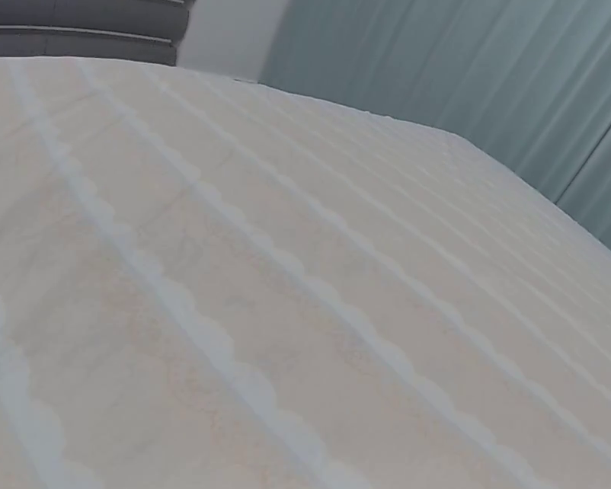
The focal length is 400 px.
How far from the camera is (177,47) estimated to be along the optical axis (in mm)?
1869

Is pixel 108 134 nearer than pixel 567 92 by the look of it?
Yes

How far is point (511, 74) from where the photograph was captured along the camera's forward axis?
1257 millimetres

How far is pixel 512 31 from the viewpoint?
1235 mm

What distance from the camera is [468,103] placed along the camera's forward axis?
4.549ft

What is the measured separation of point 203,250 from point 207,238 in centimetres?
1.3

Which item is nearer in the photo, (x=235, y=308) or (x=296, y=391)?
(x=296, y=391)

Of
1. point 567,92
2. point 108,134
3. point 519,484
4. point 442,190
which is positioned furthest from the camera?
point 567,92

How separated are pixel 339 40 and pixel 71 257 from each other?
1.856m

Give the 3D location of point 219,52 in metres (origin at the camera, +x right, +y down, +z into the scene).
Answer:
(-0.461, -0.967, 2.020)

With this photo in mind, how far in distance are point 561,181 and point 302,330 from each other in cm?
132.3

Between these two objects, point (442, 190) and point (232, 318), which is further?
point (442, 190)

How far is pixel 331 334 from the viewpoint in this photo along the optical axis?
20.3cm

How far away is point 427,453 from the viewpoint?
0.153 meters

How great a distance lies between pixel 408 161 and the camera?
22.93 inches

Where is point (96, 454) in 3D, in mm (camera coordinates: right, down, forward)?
(-74, 64, 118)

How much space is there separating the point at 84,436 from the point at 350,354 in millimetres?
124

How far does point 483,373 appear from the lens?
21.4 cm

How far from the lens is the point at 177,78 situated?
1.651 feet

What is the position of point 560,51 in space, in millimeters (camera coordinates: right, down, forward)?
(798, -707, 1125)

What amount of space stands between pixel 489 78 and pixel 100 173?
1.424m

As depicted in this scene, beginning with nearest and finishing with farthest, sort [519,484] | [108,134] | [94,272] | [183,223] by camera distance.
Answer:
[519,484], [94,272], [183,223], [108,134]

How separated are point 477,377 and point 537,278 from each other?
0.243 meters
